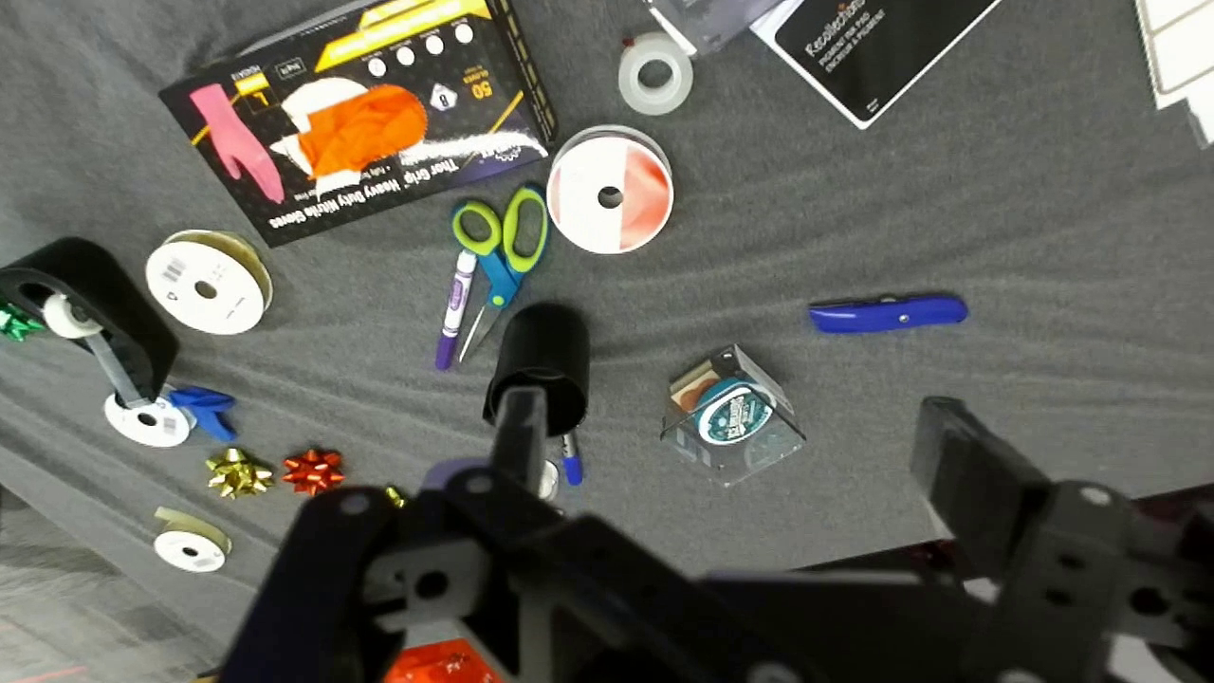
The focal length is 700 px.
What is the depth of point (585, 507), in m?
0.83
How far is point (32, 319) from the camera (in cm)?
63.2
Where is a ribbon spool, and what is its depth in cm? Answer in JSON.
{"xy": [209, 276], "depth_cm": 61.9}
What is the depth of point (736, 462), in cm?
69.7
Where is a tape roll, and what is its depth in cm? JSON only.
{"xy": [655, 48], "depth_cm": 49.7}
